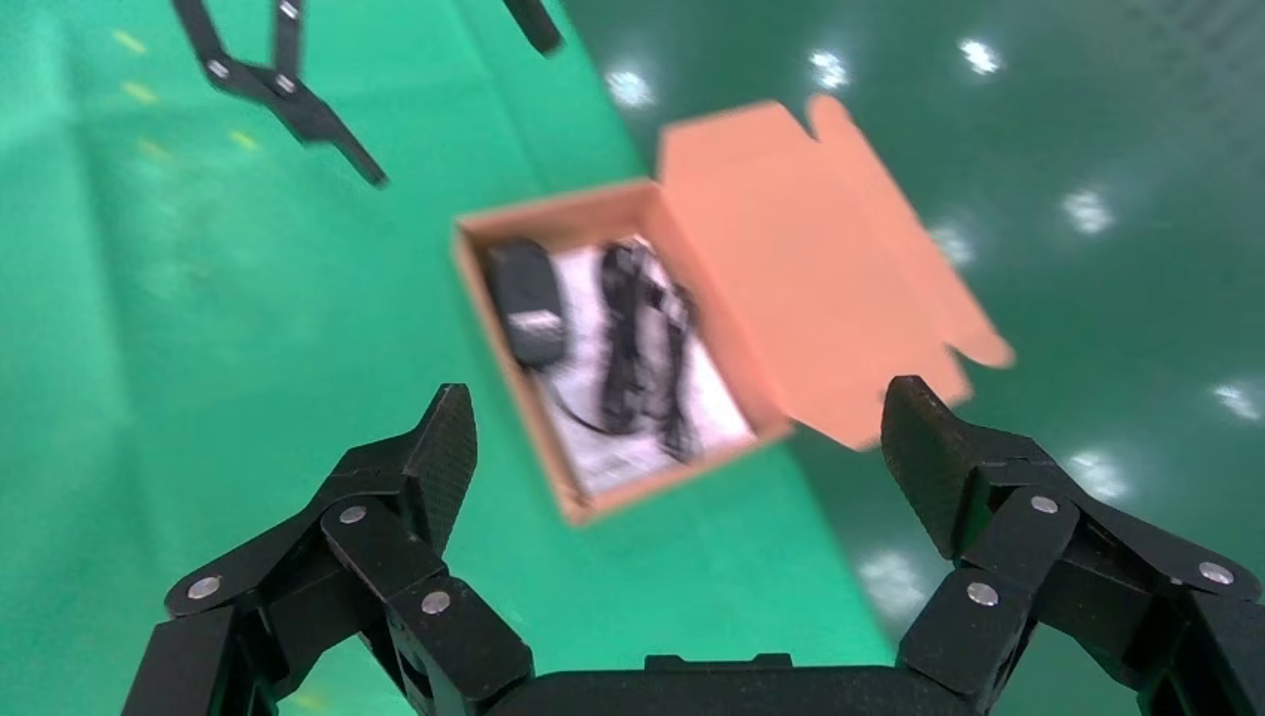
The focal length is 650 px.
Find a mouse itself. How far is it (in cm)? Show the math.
Location: (519, 267)
Opposite edges: (510, 242), (549, 364)
Apparent span = √((549 - 510)² + (364 - 242)²) = 128 px
Real span ≈ 10.2 cm
Depth = focal length × real span / apparent span = 650 × 10.2 / 128 = 51.8 cm
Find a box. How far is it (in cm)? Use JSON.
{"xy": [774, 217], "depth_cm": 56.3}
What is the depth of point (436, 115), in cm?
58.8
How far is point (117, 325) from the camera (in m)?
0.432
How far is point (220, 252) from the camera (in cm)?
47.4
